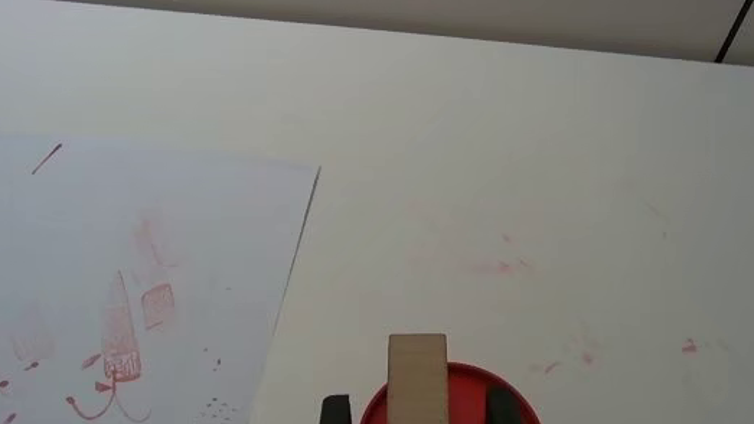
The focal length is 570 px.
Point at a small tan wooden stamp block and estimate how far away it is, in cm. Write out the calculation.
Location: (418, 418)
Endpoints: (387, 421), (449, 421)
Apparent size = 449 - 387 = 62 px
Actual size ~ 1.7 cm
Distance from the camera = focal length * actual size / apparent size = 570 * 1.7 / 62 = 15.6 cm
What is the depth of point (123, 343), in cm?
22.6
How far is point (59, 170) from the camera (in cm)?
26.7
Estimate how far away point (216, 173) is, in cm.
27.2
